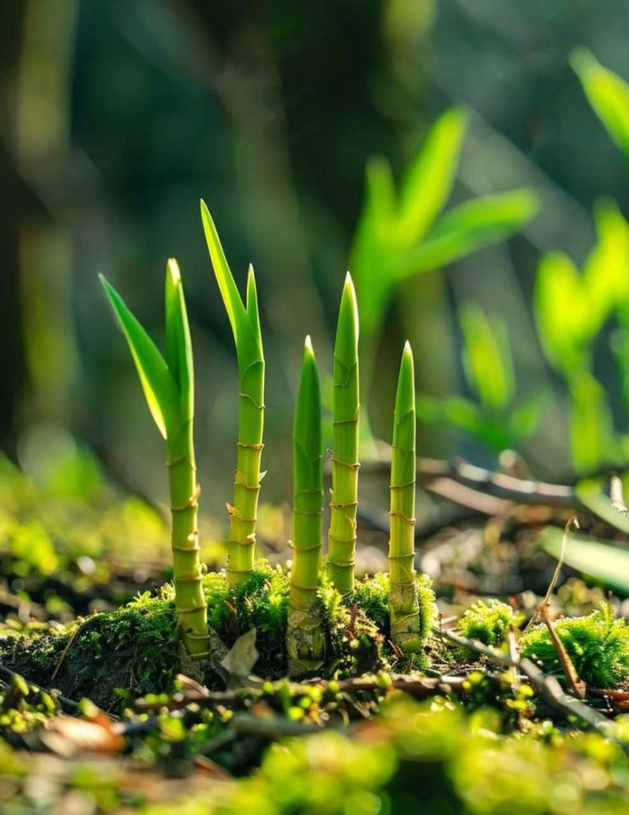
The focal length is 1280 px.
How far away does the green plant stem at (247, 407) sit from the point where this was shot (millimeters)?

513 mm.

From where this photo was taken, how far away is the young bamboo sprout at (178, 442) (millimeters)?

480 mm.

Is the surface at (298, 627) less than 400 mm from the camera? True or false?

False.

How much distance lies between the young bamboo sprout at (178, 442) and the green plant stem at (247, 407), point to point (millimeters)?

43 mm.

